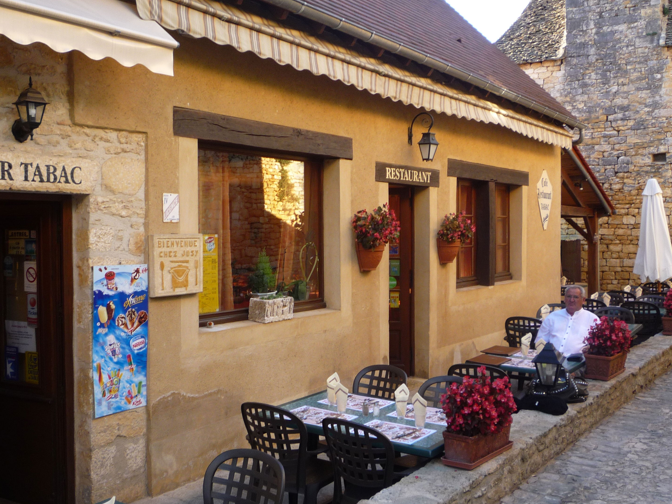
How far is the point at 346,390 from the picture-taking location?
14.8ft

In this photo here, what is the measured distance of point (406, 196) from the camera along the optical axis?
8.04 m

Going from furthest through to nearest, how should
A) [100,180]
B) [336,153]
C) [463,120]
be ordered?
[463,120] → [336,153] → [100,180]

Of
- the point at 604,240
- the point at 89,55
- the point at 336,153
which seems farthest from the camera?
the point at 604,240

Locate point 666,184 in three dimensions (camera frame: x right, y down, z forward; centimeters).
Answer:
(809, -166, 1680)

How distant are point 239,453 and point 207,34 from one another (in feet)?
8.60

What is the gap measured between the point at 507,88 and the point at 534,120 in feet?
3.14

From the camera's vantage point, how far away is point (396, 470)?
4149 millimetres

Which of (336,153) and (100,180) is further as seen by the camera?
(336,153)

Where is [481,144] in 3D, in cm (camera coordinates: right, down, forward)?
(194, -143, 908)

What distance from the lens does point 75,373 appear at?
4.29 metres

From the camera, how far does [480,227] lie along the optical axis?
942cm

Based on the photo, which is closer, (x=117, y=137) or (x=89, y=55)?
(x=89, y=55)

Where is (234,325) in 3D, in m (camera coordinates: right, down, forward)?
(-0.80, 0.58, 5.30)

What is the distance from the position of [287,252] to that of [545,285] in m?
6.27

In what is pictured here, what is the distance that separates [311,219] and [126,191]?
7.89 ft

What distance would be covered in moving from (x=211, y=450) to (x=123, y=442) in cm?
81

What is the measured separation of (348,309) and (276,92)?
2.18 m

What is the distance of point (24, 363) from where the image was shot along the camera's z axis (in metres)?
4.60

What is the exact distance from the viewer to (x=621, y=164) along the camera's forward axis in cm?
1734

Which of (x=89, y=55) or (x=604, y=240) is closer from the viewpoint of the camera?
(x=89, y=55)

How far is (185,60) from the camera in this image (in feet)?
15.7

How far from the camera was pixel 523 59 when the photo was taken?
18695 mm
